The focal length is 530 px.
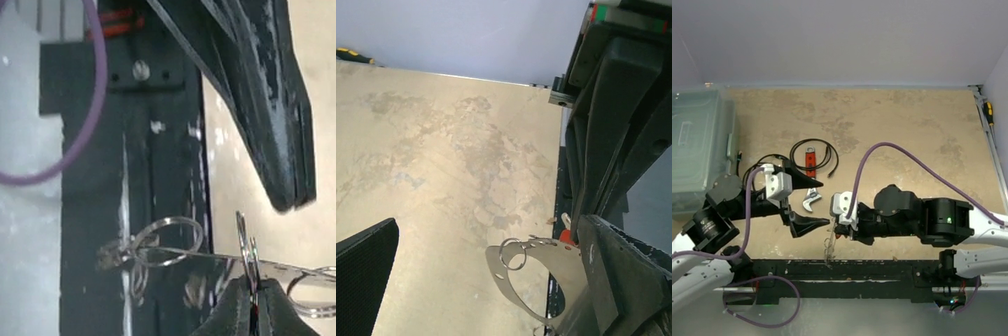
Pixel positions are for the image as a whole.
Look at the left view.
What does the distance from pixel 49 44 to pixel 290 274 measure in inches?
10.63

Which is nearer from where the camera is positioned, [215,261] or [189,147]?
[215,261]

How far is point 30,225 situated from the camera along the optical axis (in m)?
0.420

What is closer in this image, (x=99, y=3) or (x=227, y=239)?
(x=227, y=239)

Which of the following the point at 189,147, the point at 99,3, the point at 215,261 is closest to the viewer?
the point at 215,261

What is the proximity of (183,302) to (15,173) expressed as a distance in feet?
0.532

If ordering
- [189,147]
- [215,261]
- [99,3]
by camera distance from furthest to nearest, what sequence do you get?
[99,3] > [189,147] > [215,261]

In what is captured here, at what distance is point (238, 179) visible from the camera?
0.421 meters

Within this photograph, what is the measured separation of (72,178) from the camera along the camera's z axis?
42.8 centimetres

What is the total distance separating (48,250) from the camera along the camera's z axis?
41.3 cm

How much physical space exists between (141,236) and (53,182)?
81 millimetres

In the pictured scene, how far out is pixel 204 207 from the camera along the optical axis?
1.364 feet

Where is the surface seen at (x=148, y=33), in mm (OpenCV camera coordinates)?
(-14, -112, 456)

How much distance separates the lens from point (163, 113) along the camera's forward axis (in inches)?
17.35

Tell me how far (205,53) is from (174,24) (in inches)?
0.46

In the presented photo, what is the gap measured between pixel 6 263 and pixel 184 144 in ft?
0.519

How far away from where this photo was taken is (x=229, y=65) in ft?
0.392

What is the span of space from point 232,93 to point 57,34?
0.374 m

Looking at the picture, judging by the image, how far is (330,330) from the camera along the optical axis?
380 mm

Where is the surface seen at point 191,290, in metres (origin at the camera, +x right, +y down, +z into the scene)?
(0.019, 0.091, 0.398)

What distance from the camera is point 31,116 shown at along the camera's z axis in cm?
44.7

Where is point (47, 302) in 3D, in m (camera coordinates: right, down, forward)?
(-0.085, 0.097, 0.402)
